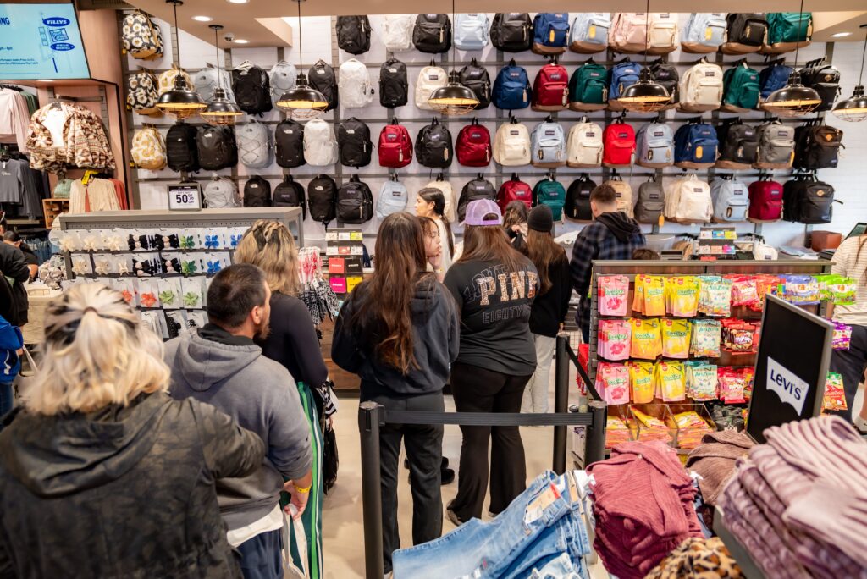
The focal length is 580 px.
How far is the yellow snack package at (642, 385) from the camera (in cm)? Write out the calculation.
Edges: (641, 361), (643, 404)
Physical size ≈ 23.5 cm
Size in the image = sqrt((643 - 641)^2 + (404 - 361)^2) = 43 px
Distance from the camera = focal length * physical size / size in the image = 580 * 23.5 / 43 = 317.0 cm
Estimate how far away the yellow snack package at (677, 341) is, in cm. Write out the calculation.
Edges: (676, 319), (676, 359)
Physical size ≈ 21.8 cm
Size in the image = 359 - 319 = 40 px
Distance from the camera = focal length * physical size / size in the image = 580 * 21.8 / 40 = 316.1 cm
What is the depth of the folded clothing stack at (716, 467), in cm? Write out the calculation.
Edges: (748, 436), (704, 503)
Physical size ≈ 18.3 cm
Size in the image = sqrt((748 - 704)^2 + (503 - 436)^2) = 80 px
Distance from the camera = focal length * physical size / size in the image = 580 * 18.3 / 80 = 132.7 cm
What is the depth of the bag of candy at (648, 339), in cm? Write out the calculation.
Edges: (646, 318), (646, 359)
Physical size ≈ 22.4 cm
Size in the image = 359 - 318 = 41 px
Distance from the camera = focal length * physical size / size in the image = 580 * 22.4 / 41 = 316.9 cm
